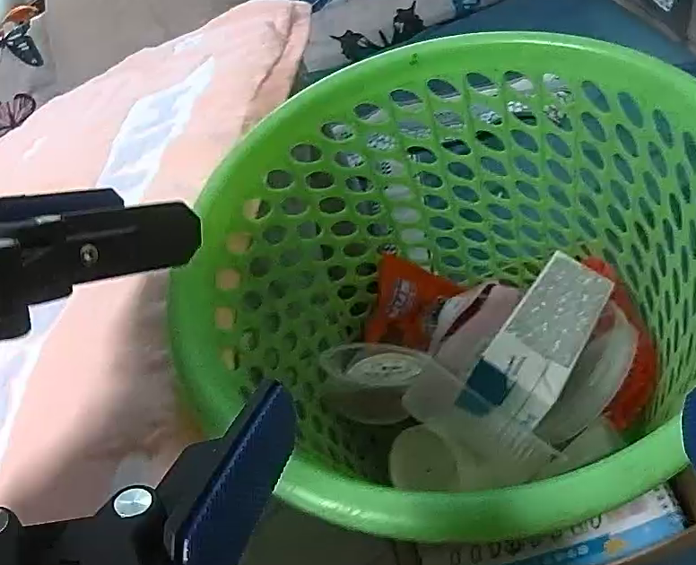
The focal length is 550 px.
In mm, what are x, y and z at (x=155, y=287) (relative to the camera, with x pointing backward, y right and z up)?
(-269, -98, -4)

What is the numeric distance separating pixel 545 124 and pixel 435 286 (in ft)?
0.460

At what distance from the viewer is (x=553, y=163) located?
325 millimetres

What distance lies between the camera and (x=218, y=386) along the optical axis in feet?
0.650

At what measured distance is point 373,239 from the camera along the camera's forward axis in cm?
37.1

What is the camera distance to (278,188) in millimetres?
305

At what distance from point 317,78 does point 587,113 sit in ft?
3.128

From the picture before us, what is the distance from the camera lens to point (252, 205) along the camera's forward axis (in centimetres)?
28.8

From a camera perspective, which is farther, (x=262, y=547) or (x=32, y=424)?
(x=32, y=424)

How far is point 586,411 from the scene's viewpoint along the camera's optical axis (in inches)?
10.48

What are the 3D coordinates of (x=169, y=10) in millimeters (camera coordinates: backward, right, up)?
(-1134, -450, 606)

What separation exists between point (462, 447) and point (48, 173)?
0.447 metres

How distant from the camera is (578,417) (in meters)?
0.268

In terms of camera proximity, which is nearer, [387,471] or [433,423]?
[433,423]

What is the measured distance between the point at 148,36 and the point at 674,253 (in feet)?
4.089

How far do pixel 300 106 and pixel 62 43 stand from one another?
127.0 centimetres

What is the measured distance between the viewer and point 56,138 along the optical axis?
0.544 metres

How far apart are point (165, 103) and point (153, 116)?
1.7 cm

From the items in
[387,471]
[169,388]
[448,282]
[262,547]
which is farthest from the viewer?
[448,282]

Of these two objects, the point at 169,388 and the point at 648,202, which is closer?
the point at 169,388

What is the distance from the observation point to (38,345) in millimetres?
290

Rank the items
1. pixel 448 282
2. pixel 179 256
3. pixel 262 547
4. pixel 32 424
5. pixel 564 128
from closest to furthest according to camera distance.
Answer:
pixel 179 256
pixel 262 547
pixel 32 424
pixel 564 128
pixel 448 282

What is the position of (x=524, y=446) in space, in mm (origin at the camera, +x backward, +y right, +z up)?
(-254, 83, -82)
